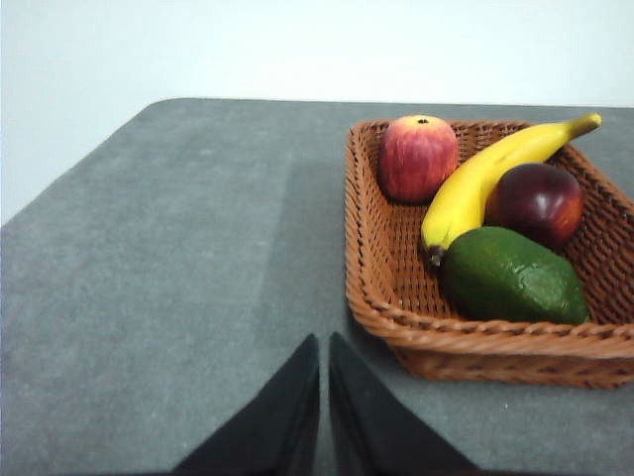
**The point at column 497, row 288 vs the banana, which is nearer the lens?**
point at column 497, row 288

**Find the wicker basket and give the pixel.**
column 369, row 279

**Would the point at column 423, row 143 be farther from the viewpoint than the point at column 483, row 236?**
Yes.

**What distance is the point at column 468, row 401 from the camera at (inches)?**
9.8

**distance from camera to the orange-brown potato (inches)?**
Not in view.

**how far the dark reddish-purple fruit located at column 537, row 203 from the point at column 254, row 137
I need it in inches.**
14.6

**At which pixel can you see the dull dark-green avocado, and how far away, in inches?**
column 512, row 277, 10.0 in

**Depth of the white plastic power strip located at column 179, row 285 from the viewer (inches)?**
No white plastic power strip in this image.

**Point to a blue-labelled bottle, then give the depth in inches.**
Blue-labelled bottle not visible.

